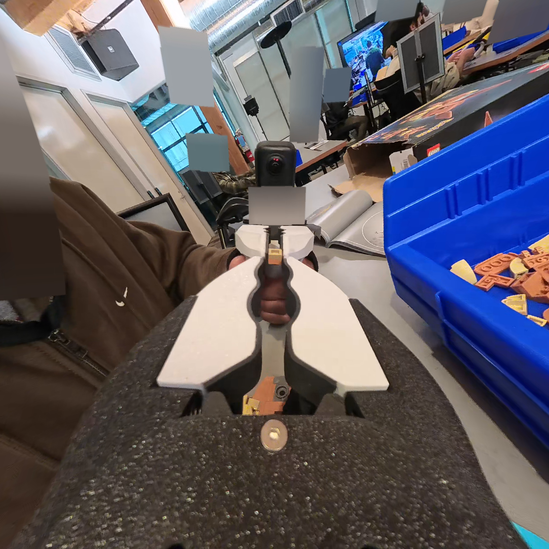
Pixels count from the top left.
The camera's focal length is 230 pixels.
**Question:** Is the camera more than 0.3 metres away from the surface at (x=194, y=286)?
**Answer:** yes

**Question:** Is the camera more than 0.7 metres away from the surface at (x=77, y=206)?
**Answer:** no

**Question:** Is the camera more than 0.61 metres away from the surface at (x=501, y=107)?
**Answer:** no

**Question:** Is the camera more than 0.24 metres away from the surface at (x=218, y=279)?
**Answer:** no

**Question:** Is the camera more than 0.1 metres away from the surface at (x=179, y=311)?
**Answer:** no

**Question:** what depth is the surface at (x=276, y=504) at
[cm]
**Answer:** around 4.1 centimetres

